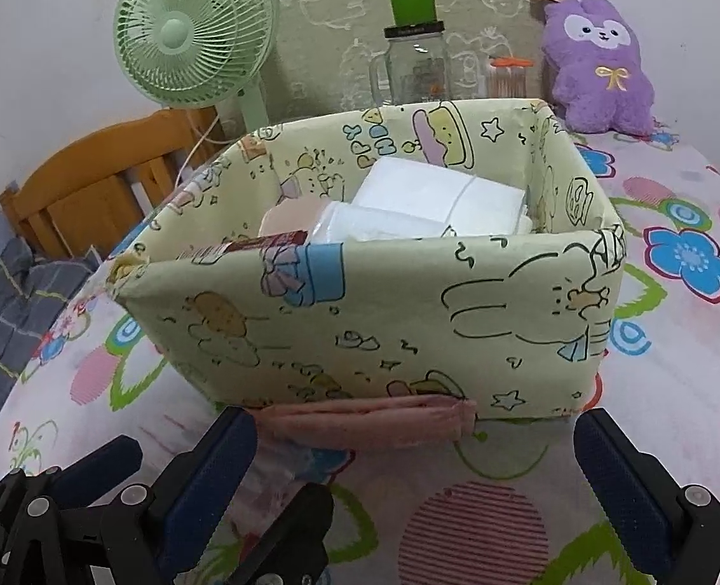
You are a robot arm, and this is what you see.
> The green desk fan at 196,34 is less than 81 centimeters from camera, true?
yes
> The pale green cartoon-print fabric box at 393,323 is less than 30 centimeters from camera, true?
yes
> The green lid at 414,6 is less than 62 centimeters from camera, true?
yes
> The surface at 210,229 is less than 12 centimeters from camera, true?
no
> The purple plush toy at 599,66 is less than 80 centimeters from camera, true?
yes
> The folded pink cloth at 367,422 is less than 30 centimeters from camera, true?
yes
